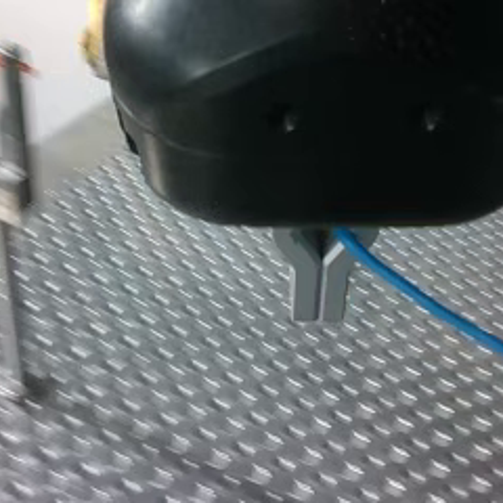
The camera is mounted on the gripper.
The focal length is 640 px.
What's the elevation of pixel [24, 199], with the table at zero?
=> 11.4 centimeters
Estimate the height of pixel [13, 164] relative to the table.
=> 12.8 centimeters
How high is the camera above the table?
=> 25.0 centimeters
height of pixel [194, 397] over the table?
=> 0.0 centimeters
